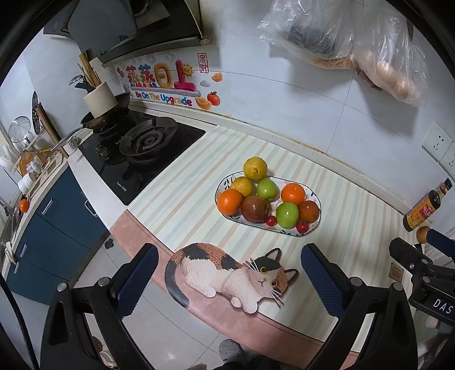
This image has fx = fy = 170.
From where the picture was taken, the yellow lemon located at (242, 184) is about 43 centimetres away.
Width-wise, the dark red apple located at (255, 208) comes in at 7 centimetres.
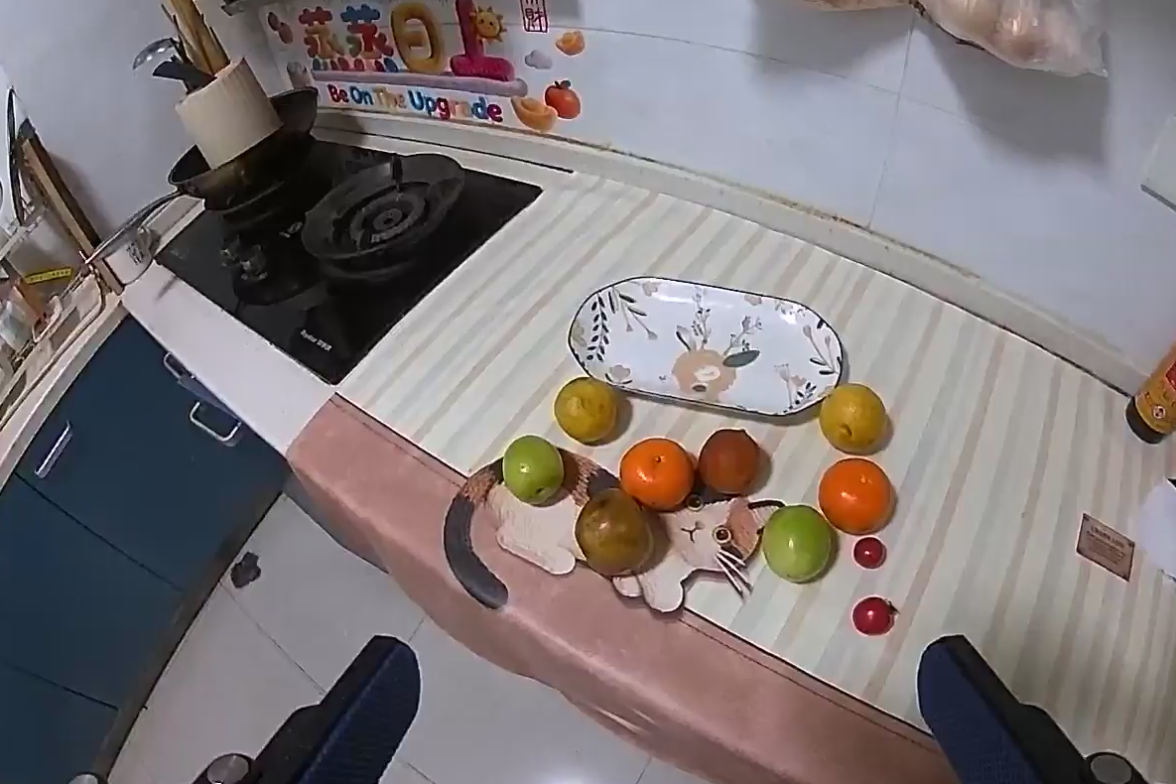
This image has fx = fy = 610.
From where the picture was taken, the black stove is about 70 centimetres away.
